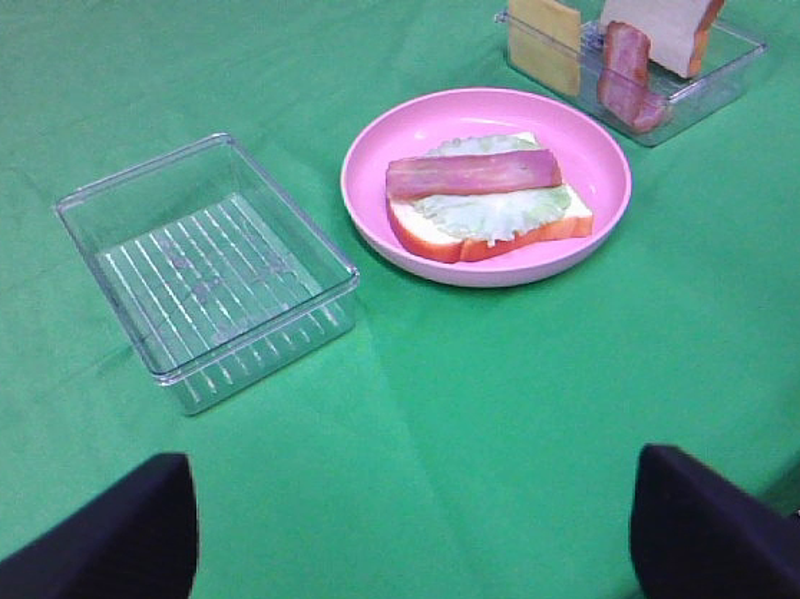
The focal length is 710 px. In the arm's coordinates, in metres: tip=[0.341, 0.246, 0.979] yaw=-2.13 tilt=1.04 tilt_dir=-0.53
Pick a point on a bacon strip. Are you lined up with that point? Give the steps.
Bacon strip: pixel (515, 171)
Spot straight below the gripper: below the image
Gap right in the image ≈ 0.071 m
Gap up in the image ≈ 0.350 m
Image right, in the arm's axes = (cos(yaw), sin(yaw)) = (cos(-2.13), sin(-2.13)) = (-0.531, -0.848)
Image up, in the arm's axes = (-sin(yaw), cos(yaw)) = (0.848, -0.531)
Move = gap right * image right + gap up * image up = 0.071 * (-0.531, -0.848) + 0.350 * (0.848, -0.531) = (0.259, -0.246) m
Target = tip + move = (0.341, 0.246) + (0.259, -0.246) = (0.600, 0.000) m
Distance to move = sqrt(0.259^2 + (-0.246)^2) = 0.357 m
Lined up (within 0.02 m)? 0.357 >= 0.02, so no
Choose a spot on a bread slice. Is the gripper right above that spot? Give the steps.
Bread slice: pixel (419, 232)
Spot straight below the gripper: below the image
Gap right in the image ≈ 0.001 m
Gap up in the image ≈ 0.298 m
Image right, in the arm's axes = (cos(yaw), sin(yaw)) = (cos(-2.13), sin(-2.13)) = (-0.531, -0.848)
Image up, in the arm's axes = (-sin(yaw), cos(yaw)) = (0.848, -0.531)
Move = gap right * image right + gap up * image up = 0.001 * (-0.531, -0.848) + 0.298 * (0.848, -0.531) = (0.252, -0.159) m
Target = tip + move = (0.341, 0.246) + (0.252, -0.159) = (0.593, 0.087) m
Distance to move = sqrt(0.252^2 + (-0.159)^2) = 0.298 m
Lined up (within 0.02 m)? 0.298 >= 0.02, so no
